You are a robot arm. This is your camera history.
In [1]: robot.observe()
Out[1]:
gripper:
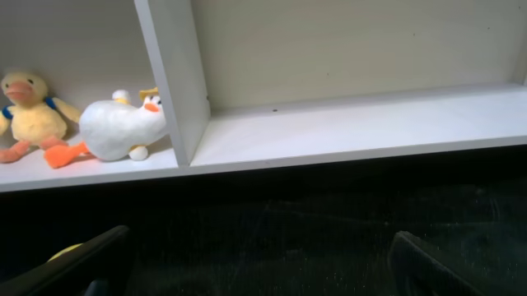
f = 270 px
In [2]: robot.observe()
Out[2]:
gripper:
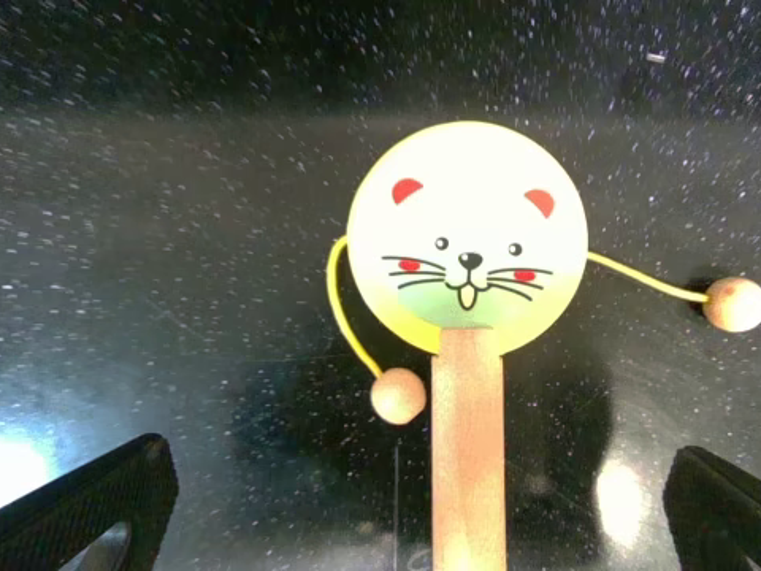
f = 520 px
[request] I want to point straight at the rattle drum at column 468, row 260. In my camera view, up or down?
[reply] up
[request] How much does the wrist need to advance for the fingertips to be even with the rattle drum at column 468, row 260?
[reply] 0.023 m
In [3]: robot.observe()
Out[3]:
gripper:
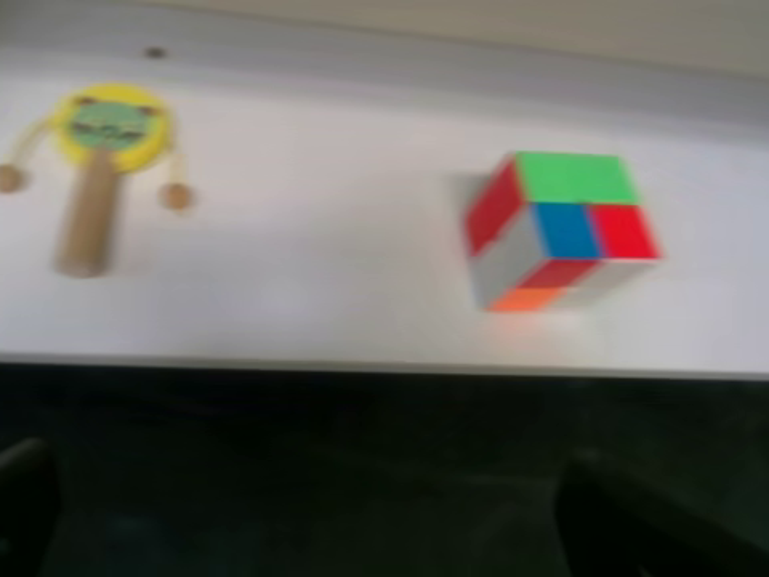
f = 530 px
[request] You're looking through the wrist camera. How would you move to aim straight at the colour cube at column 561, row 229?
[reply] 0.091 m to the right; 0.003 m up
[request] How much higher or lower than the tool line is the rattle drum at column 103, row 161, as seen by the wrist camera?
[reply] 0.017 m up
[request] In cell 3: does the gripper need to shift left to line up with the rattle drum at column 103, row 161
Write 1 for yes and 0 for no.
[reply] 1
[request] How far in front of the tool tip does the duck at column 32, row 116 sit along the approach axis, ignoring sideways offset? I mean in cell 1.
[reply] 0.277 m
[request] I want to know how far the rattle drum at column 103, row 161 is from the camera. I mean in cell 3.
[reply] 0.225 m
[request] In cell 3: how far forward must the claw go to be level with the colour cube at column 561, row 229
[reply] 0.109 m
